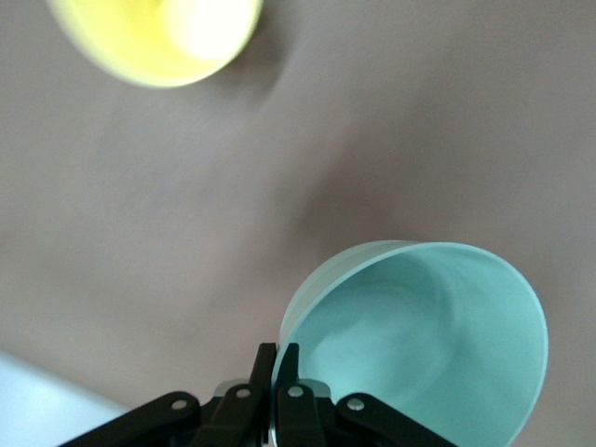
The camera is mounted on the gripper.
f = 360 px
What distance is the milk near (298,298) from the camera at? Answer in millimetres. I can't tell, because I don't see any milk.
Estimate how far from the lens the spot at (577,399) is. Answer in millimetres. 320 mm
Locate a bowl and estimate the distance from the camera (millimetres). (419,335), 190 mm
